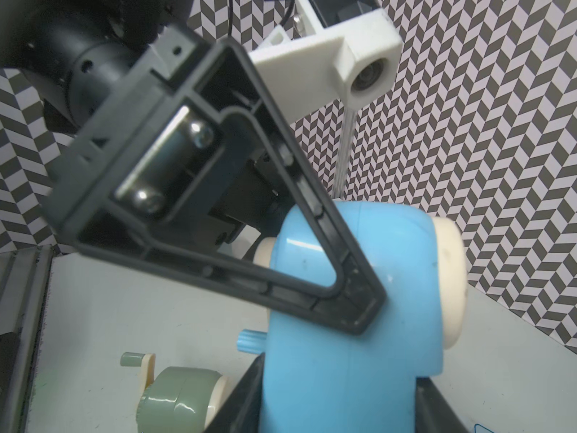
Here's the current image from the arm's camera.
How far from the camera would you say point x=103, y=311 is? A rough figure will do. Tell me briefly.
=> Approximately 40 cm.
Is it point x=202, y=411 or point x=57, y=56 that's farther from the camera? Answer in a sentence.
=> I'd go with point x=202, y=411.
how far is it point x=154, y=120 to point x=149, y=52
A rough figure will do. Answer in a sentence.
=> I get 2 cm.
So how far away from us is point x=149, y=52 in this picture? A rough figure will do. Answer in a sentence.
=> The depth is 7 cm.
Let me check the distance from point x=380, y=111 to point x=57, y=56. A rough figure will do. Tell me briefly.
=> Roughly 67 cm in a straight line.
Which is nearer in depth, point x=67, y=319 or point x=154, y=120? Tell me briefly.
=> Point x=154, y=120, I think.
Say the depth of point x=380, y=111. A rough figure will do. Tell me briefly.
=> Close to 65 cm.
